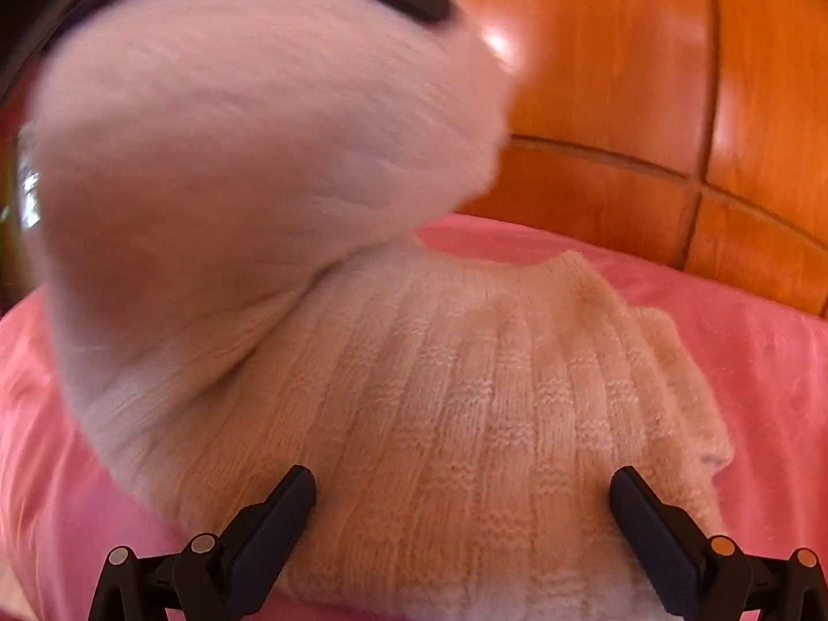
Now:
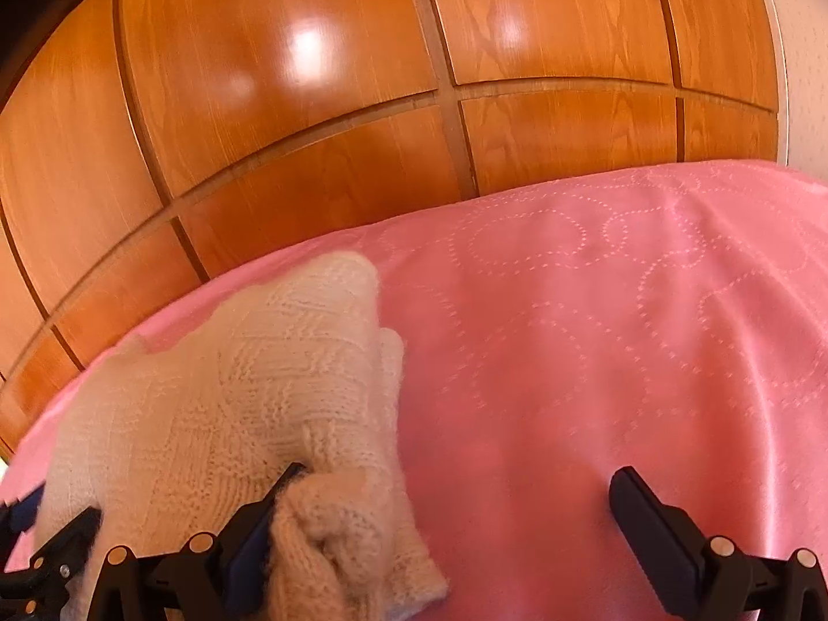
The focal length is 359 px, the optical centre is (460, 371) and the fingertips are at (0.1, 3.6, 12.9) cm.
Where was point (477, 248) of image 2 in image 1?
[703, 312]
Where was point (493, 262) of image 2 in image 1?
[715, 326]
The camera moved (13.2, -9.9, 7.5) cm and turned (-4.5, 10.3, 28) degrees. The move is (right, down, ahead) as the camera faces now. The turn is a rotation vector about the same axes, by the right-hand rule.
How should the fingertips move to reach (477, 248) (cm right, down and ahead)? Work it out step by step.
Match in image 1: (703, 312)
Lens distortion: too large to triangulate
Estimated depth ≈ 29.0 cm
Right of the camera ≈ 1.4 cm
Down from the camera ≈ -10.4 cm
From the fingertips = (right, down, depth) - fingertips = (1.4, -10.4, 29.0) - (0.1, 3.6, 12.9) = (1.3, -14.0, 16.1) cm
Is that point where the fingertips would close? no
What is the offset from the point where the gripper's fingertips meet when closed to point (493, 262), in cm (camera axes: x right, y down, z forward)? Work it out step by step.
Match in image 1: (715, 326)
Lens distortion: too large to triangulate
Estimated depth ≈ 26.4 cm
Right of the camera ≈ 2.5 cm
Down from the camera ≈ -8.3 cm
From the fingertips = (right, down, depth) - fingertips = (2.5, -8.3, 26.4) - (0.1, 3.6, 12.9) = (2.4, -11.9, 13.5) cm
Is that point where the fingertips would close? no
